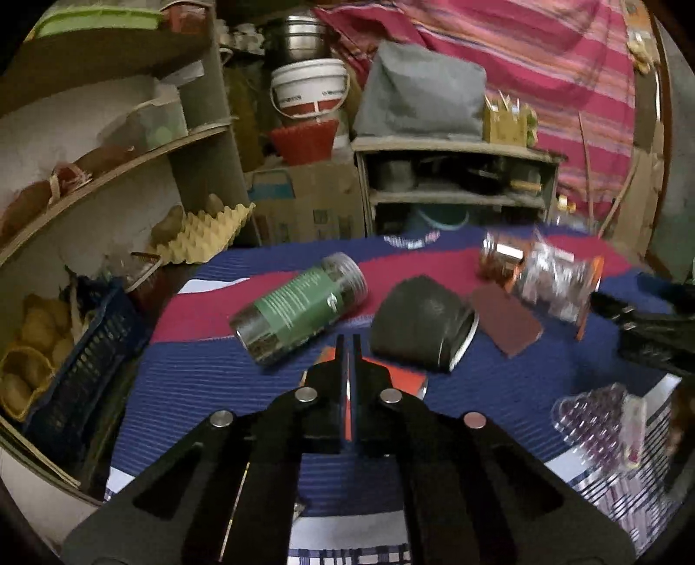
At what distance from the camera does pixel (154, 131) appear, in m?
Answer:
0.423 m
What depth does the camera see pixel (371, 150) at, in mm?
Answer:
785 mm
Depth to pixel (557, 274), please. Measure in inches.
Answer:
8.3 in
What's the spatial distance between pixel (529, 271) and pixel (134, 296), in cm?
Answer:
60.7 cm
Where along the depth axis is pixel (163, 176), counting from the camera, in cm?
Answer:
67.0 cm
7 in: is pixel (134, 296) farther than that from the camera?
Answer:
yep
